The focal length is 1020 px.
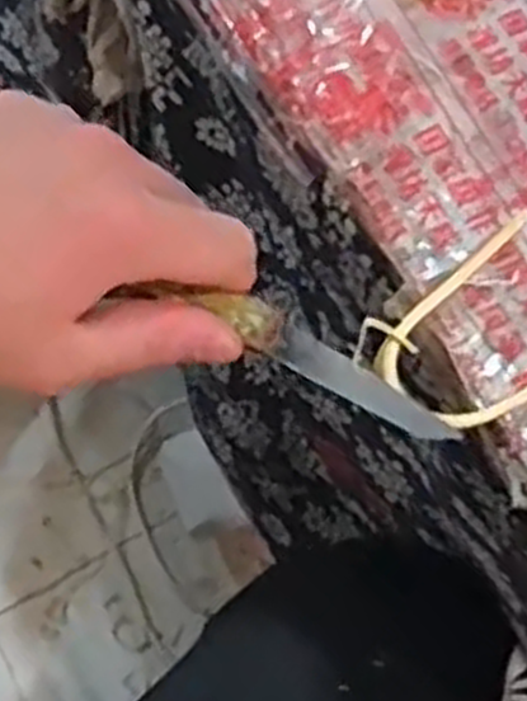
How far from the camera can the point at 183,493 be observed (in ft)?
3.39

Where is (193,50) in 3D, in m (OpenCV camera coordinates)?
(-0.031, -0.133, 0.443)

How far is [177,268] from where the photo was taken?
1.003 feet

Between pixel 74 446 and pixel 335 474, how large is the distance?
0.41 metres

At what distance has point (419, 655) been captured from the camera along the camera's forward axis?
0.52 meters

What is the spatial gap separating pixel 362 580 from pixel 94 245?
31.6 cm

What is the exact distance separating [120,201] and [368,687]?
0.30m

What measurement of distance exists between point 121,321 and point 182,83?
0.21m

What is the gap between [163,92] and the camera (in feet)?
1.61

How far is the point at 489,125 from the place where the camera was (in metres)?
0.37

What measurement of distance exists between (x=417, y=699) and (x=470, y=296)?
237mm

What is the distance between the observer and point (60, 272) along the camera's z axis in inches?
11.09

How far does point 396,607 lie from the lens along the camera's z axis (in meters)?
0.53

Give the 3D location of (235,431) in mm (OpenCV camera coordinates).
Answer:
(-22, 58, 765)

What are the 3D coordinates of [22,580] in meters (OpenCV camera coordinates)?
(-0.237, 0.223, 1.009)

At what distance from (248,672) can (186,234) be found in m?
0.28

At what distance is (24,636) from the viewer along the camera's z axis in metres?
1.00

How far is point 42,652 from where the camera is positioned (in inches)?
39.16
